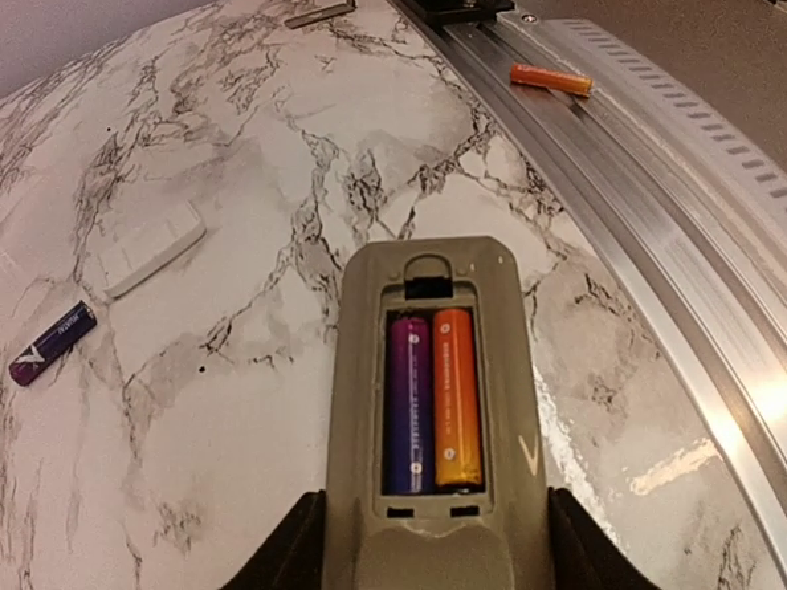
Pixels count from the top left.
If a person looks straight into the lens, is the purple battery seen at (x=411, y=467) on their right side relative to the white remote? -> no
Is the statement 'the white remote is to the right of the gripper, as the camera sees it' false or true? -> false
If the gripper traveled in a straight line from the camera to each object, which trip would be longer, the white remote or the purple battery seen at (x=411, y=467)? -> the white remote
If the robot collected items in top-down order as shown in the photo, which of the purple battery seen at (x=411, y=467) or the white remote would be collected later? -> the purple battery
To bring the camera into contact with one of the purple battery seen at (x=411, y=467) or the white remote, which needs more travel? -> the white remote
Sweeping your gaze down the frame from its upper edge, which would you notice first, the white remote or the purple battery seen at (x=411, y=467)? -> the white remote
